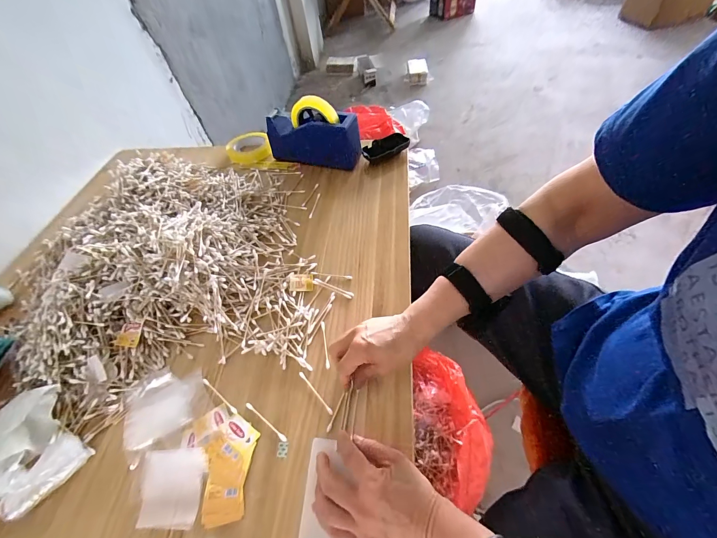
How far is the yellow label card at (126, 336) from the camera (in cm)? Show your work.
Endpoints: (115, 344), (141, 323)
True size: about 5.4 cm
Size in the image = sqrt((141 - 115)^2 + (344 - 323)^2) = 33 px
Focal length: about 300 px
Distance from the camera = focal length * true size / size in the image = 300 * 5.4 / 33 = 49.1 cm
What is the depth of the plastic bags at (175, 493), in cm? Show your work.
Endpoints: (171, 449), (171, 529)
True size: about 9.7 cm
Size in the image = 529 - 449 = 80 px
Distance from the camera = focal length * true size / size in the image = 300 * 9.7 / 80 = 36.4 cm
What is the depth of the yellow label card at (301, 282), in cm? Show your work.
Endpoints: (289, 284), (314, 284)
True size: about 4.4 cm
Size in the image = 314 - 289 = 25 px
Distance from the camera = focal length * true size / size in the image = 300 * 4.4 / 25 = 52.8 cm
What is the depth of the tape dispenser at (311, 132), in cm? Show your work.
Endpoints: (266, 133), (359, 134)
True size: about 22.0 cm
Size in the image = sqrt((359 - 266)^2 + (134 - 133)^2) = 93 px
Distance from the camera = focal length * true size / size in the image = 300 * 22.0 / 93 = 71.0 cm
